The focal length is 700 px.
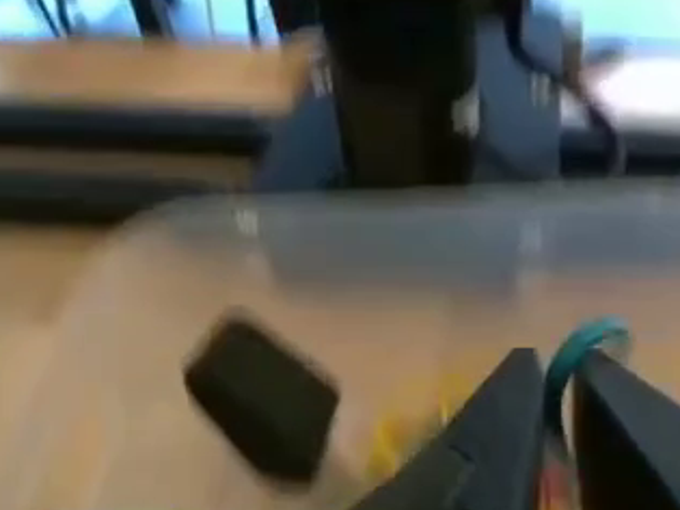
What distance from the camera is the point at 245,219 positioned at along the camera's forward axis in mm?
291

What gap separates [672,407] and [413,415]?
15.1 centimetres

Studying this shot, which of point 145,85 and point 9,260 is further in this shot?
point 145,85

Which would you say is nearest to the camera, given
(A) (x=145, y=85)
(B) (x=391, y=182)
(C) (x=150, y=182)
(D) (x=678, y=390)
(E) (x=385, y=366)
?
(D) (x=678, y=390)

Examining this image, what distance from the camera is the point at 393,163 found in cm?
26.2

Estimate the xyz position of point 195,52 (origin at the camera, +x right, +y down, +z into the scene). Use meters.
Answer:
(-0.081, -0.117, 0.428)

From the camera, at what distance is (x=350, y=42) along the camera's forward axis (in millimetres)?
236

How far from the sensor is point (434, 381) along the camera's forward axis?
9.19 inches

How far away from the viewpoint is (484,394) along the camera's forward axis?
8.5cm

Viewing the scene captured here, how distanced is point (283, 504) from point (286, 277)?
99 mm

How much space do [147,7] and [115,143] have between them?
74.76 inches

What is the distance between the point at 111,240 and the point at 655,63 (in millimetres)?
291

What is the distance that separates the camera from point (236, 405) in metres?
0.19

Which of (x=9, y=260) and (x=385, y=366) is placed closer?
(x=385, y=366)

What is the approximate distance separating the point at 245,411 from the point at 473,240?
11.6 centimetres

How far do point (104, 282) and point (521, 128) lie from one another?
18.3cm

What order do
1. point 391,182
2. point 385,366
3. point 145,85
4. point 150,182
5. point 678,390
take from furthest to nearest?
point 145,85, point 150,182, point 391,182, point 385,366, point 678,390

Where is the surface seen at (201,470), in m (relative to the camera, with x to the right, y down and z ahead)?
(-0.041, 0.066, 0.226)

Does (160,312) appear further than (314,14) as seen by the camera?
Yes

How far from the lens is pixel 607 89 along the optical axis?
0.35 metres

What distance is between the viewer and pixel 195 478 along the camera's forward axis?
224 millimetres

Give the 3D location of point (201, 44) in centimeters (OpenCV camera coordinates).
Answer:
(-8.0, -12.6, 44.0)

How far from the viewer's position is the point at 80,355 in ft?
0.89
